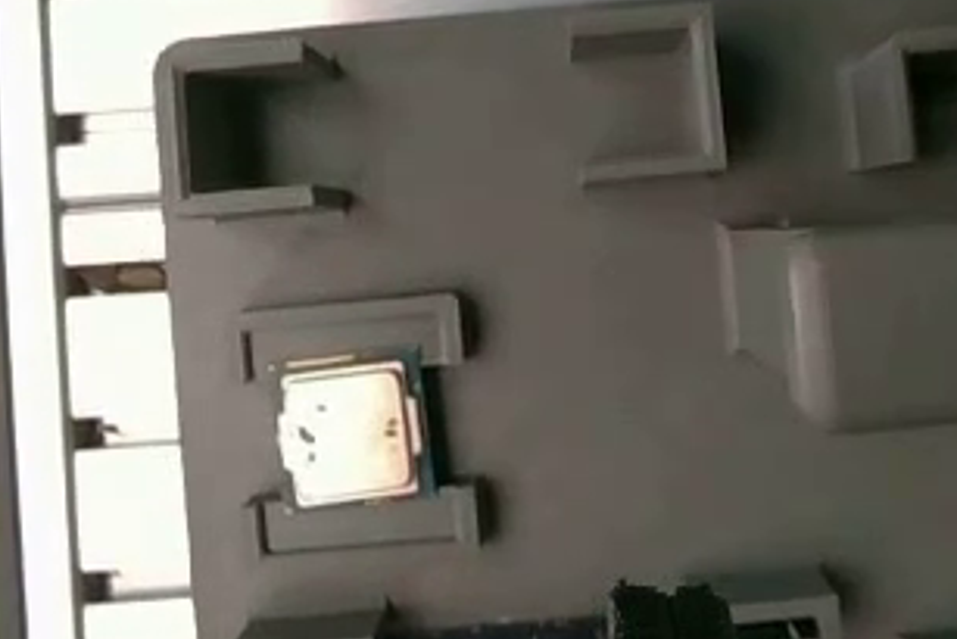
| the cpu width (real) (meters) | 0.04 |
| estimated depth of the cpu (meters) | 0.30 |
| the cpu at pixel [347, 434] / the grey fixture plate at pixel [621, 307] distance (meters) | 0.07 |
